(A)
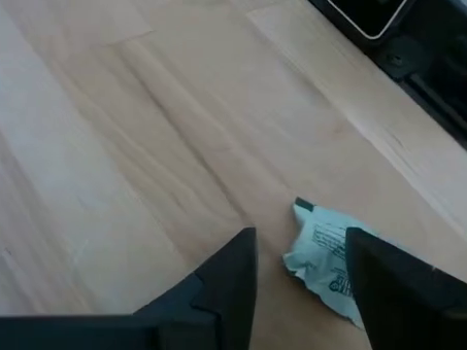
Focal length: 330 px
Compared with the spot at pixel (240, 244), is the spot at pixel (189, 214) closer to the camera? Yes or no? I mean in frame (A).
No.
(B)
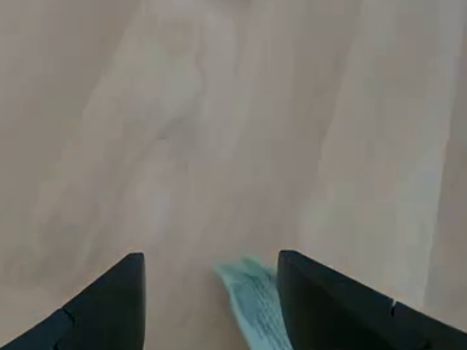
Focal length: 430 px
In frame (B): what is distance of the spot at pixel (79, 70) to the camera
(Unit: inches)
About 6.9 inches.
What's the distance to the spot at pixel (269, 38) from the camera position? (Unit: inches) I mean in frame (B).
About 7.7 inches.
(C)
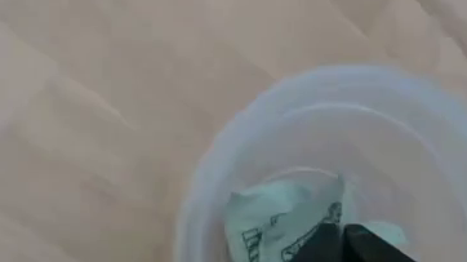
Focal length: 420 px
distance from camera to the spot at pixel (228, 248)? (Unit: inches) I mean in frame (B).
About 6.1 inches.
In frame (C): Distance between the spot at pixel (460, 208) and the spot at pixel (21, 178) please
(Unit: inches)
About 7.2 inches.
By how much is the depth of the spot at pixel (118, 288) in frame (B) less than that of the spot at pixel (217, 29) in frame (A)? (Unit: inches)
3.2 inches.
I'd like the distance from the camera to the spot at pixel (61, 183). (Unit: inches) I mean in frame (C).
About 5.8 inches.
